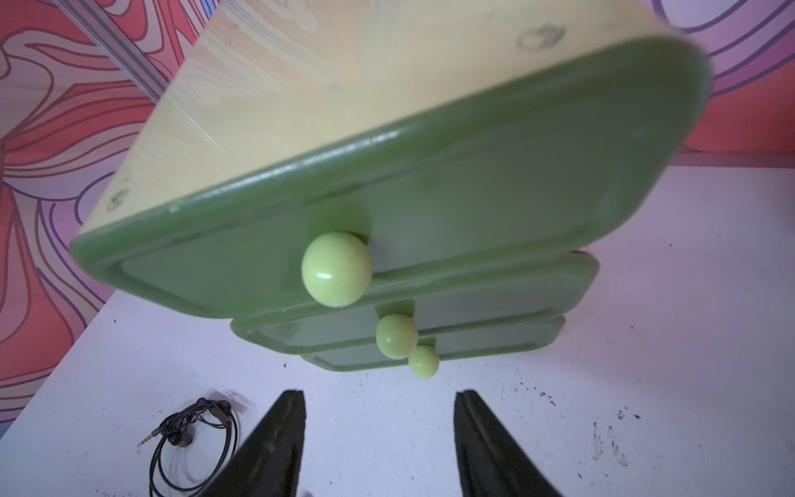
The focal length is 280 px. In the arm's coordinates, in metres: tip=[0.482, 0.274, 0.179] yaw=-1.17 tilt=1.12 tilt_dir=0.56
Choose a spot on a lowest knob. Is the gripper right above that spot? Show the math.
Lowest knob: at (423, 361)
Spot straight below the gripper: (449, 440)
Offset right in the picture ≈ -0.005 m
Offset up in the picture ≈ 0.044 m
Picture right, in the arm's axes = (cos(yaw), sin(yaw)) = (cos(-1.17), sin(-1.17)) = (0.390, -0.921)
Picture up, in the arm's axes = (-sin(yaw), cos(yaw)) = (0.921, 0.390)
Move = offset right · picture right + offset up · picture up = -0.005 · (0.390, -0.921) + 0.044 · (0.921, 0.390) = (0.039, 0.022) m
Target = tip + move = (0.482, 0.274) + (0.039, 0.022) = (0.521, 0.296) m
Distance to move = √(0.039² + 0.022²) = 0.045 m
Lined up (within 0.02 m)? 0.045 ≥ 0.02, so no
